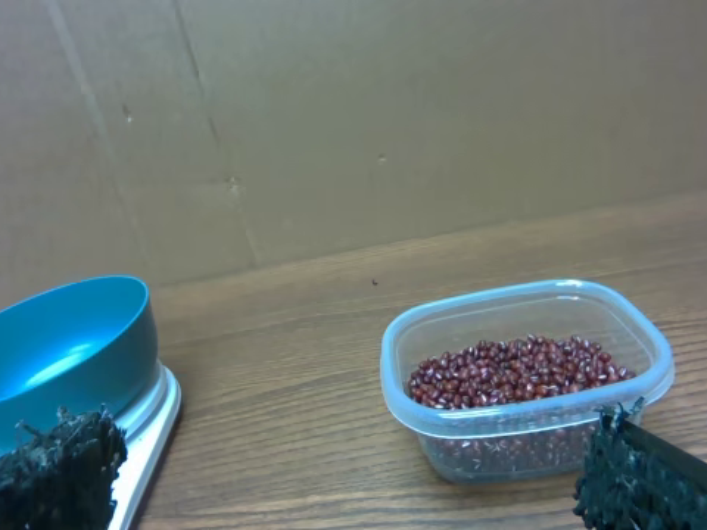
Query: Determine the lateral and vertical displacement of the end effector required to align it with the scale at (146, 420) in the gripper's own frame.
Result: 16.2 centimetres to the left, 18.6 centimetres down
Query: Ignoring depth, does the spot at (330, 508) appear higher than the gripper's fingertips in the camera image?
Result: no
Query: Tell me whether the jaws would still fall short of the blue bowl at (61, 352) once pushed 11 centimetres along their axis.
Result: yes
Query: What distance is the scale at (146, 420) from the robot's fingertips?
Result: about 31.9 centimetres
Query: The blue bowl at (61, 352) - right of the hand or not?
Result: no
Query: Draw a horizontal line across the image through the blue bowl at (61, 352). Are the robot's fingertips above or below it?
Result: below
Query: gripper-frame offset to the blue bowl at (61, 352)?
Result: 26.8 centimetres to the left, 17.7 centimetres down, 27.7 centimetres forward
